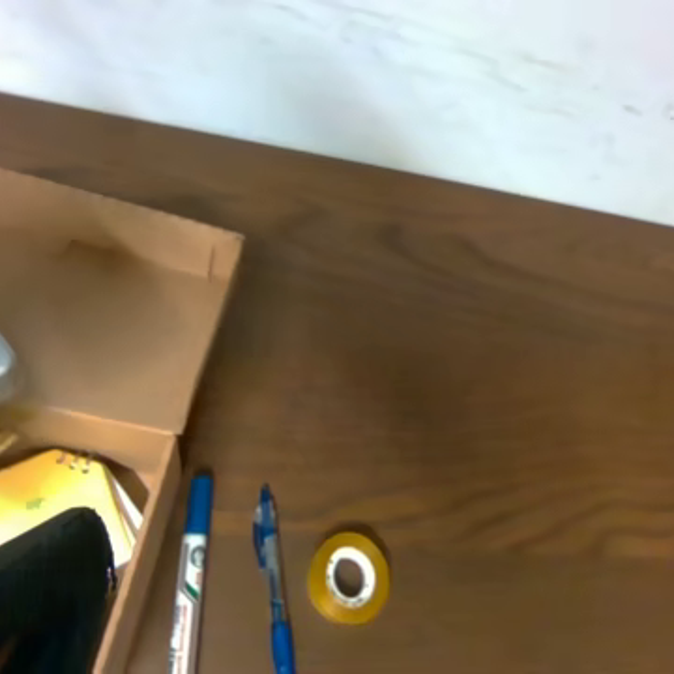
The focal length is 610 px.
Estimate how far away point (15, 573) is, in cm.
7.3
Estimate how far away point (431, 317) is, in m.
0.533
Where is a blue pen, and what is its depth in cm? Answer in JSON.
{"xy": [264, 532], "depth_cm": 41.4}
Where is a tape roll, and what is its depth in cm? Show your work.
Position in the image: (349, 609)
Edge pixels: (309, 578), (388, 578)
Span in the image = 388 - 309 = 79 px
Physical span ≈ 5.3 cm
Distance = focal length · physical span / span in the image = 610 · 5.3 / 79 = 40.9 cm
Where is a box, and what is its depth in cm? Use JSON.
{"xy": [94, 274], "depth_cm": 39.6}
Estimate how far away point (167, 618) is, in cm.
37.9
